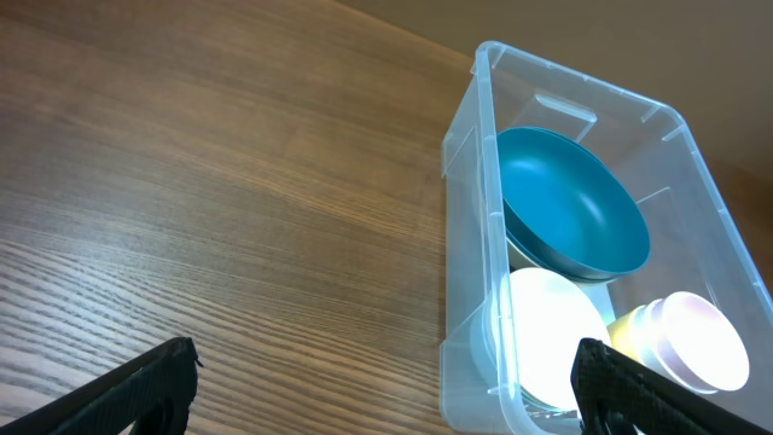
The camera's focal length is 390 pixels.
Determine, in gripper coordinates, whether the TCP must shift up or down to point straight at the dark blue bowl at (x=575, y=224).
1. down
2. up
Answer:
1. down
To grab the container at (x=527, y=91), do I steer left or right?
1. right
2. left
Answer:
1. right
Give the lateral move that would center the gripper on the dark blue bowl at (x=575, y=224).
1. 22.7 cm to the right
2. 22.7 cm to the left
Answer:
1. 22.7 cm to the right
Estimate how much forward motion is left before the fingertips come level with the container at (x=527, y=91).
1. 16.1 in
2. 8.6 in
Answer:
1. 16.1 in
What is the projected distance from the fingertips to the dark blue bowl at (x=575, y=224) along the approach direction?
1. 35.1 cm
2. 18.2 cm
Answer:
1. 35.1 cm
